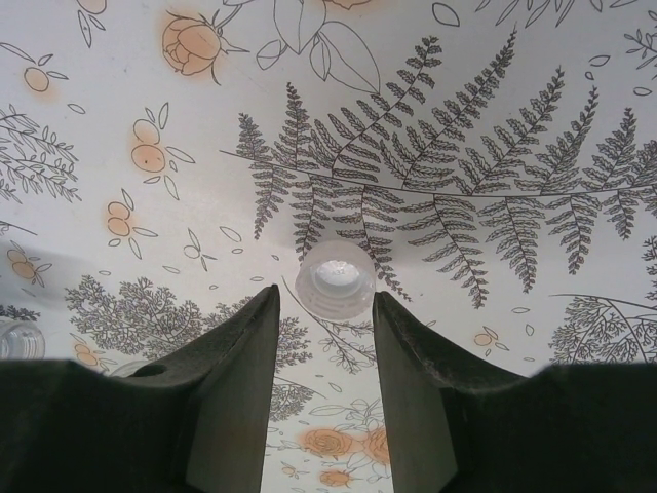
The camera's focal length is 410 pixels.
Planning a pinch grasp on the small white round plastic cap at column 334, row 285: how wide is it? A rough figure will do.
31 mm
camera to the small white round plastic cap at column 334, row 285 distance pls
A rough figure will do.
162 mm
